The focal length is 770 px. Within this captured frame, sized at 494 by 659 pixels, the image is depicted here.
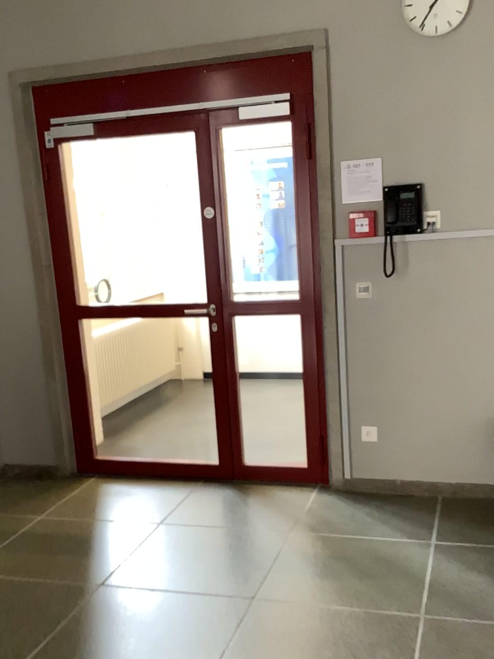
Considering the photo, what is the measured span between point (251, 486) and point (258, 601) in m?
1.35

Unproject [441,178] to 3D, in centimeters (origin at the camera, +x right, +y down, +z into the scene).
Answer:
(99, -77, 395)

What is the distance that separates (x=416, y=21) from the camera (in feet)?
12.6

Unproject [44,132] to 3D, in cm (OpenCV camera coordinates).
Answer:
(-120, -116, 461)

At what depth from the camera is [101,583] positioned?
3.39 meters

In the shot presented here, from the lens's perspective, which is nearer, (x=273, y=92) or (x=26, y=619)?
(x=26, y=619)

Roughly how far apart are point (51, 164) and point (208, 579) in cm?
267

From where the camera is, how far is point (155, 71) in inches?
170

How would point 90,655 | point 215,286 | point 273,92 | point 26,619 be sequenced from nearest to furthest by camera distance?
point 90,655 < point 26,619 < point 273,92 < point 215,286

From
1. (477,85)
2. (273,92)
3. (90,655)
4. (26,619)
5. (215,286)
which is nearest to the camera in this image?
(90,655)

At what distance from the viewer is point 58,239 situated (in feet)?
15.5

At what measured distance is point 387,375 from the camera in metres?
4.21

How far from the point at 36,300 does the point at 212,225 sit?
125 centimetres

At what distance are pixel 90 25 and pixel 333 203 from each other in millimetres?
1704

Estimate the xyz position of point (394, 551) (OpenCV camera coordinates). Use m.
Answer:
(0.69, 1.04, 3.54)

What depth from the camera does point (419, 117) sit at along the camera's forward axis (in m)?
3.92

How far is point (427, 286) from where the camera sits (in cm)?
406

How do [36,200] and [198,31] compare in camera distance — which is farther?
[36,200]

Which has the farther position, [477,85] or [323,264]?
[323,264]

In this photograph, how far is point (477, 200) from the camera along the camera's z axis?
12.8ft

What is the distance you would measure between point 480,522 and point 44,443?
108 inches

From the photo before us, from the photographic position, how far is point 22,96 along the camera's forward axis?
458 cm

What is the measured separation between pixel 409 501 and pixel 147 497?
4.92 ft
